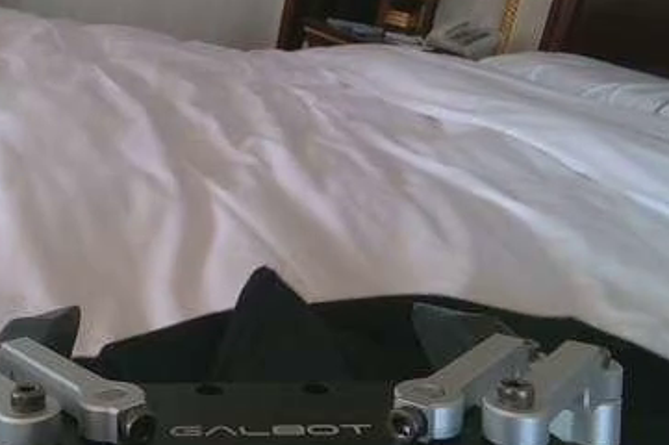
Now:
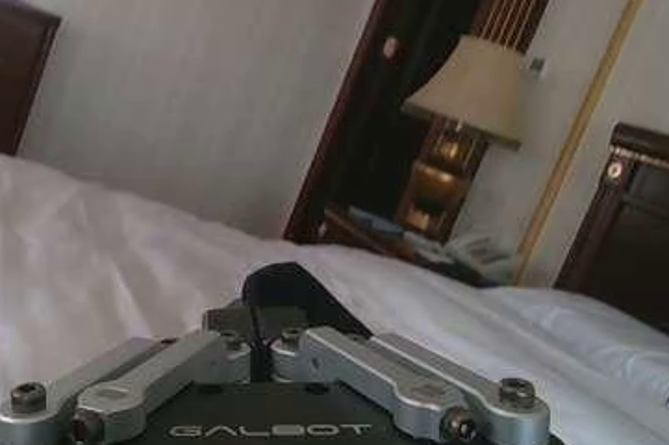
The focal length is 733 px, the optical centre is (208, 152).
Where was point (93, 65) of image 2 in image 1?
out of view
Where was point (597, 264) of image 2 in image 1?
[576, 21]
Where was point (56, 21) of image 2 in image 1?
out of view
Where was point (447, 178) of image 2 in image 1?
out of view
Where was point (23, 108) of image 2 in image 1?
out of view
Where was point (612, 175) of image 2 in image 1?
out of view
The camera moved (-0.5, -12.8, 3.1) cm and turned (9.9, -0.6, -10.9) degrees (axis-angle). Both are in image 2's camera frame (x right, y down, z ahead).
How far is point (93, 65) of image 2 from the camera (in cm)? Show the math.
Match in image 1: out of view, so can't triangulate
Depth by eye ≈ 339.4 cm
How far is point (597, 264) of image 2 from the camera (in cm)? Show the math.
Match in image 1: (576, 21)
Lens distortion: small
Corrected for the turn = (576, 21) rotated by (-9.9, 0.6, 10.9) degrees = (589, 220)
Shift in y = 220 - 264 = -44 px
Pixels from centre = 220 - 152 = 68 px
Depth = (focal length × move down - pixels from centre × move ahead) / shift = (733 × (-12.8) - 68 × 3.1) / (-44) = (-9382.4 - 210.8) / (-44) = -9593.2 / (-44) = 218.0 cm
